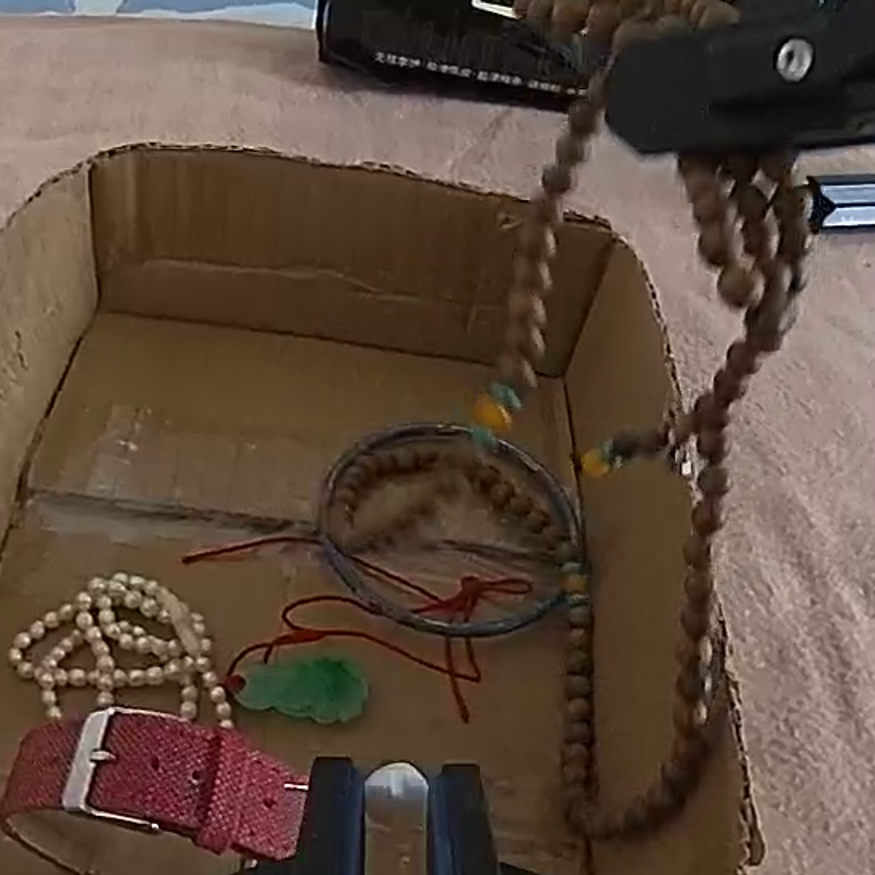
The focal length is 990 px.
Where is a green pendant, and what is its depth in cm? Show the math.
Pixel: (314, 685)
Edge pixels: (243, 682), (369, 691)
Size in pixels = sqrt((369 - 243)^2 + (691 - 682)^2) = 126 px
Real size: about 3.0 cm
Depth = focal length * real size / size in pixels = 990 * 3.0 / 126 = 23.6 cm
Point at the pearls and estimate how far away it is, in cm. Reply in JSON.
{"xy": [111, 642], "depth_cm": 23.2}
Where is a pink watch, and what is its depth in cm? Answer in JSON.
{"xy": [146, 789], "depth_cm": 15.2}
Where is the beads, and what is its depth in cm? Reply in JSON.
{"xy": [704, 555], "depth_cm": 19.4}
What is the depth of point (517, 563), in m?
0.262
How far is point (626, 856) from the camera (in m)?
0.199
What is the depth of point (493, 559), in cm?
26.2
